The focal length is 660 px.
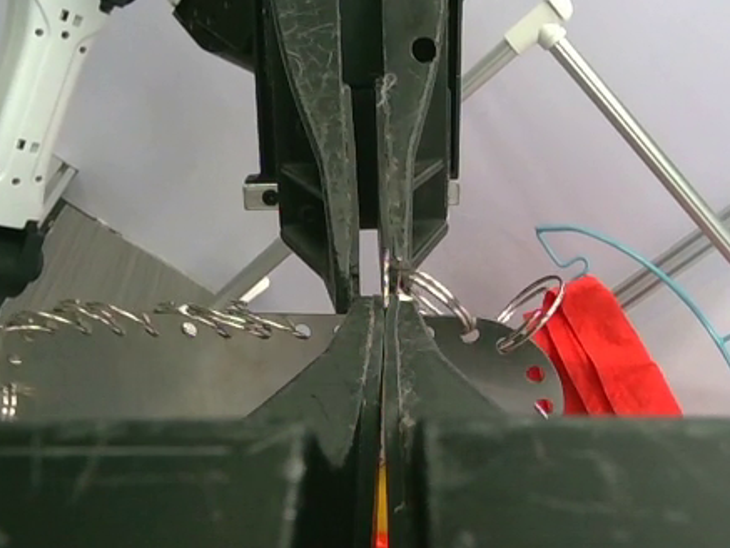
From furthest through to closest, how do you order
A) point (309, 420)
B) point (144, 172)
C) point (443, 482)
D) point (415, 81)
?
point (144, 172), point (415, 81), point (309, 420), point (443, 482)

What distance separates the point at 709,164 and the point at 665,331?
0.24 meters

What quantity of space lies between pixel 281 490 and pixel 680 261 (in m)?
1.02

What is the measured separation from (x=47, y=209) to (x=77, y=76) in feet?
1.03

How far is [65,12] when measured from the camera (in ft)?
1.59

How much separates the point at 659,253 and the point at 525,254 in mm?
205

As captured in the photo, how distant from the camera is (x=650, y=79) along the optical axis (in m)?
0.79

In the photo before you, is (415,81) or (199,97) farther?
(199,97)

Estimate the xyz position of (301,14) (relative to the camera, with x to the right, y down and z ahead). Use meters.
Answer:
(-0.019, -0.078, 0.193)

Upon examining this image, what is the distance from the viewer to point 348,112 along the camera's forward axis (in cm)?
18.4

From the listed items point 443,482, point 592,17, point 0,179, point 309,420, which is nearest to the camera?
point 443,482

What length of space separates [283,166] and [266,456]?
0.19 m

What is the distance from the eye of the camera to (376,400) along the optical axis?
3.51 inches

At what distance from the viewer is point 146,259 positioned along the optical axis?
85.8 cm

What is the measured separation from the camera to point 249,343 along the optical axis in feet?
0.52

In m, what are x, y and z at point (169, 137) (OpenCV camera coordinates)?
(-0.245, -0.171, 0.824)

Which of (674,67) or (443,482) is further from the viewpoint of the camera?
(674,67)

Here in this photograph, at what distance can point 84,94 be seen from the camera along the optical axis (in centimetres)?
78.8

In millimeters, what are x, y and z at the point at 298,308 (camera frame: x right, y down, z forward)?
(-100, 50, 999)

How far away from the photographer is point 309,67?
7.44 inches

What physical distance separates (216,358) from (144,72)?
0.70 metres

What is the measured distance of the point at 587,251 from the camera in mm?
954

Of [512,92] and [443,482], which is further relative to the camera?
[512,92]
